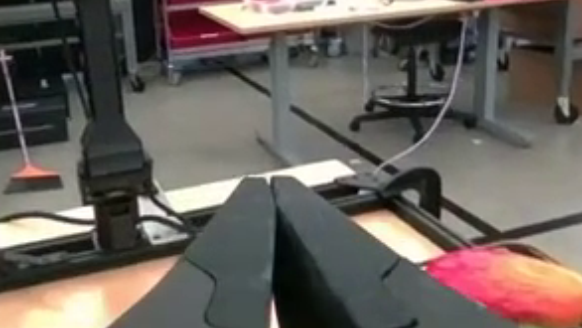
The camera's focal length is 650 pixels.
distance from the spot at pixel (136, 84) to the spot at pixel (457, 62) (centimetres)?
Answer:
220 cm
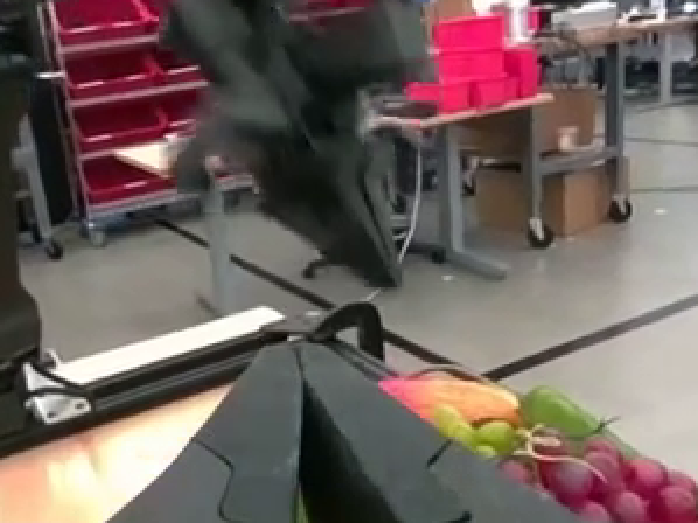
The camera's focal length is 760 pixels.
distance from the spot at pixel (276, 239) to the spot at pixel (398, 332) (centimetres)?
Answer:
144 cm
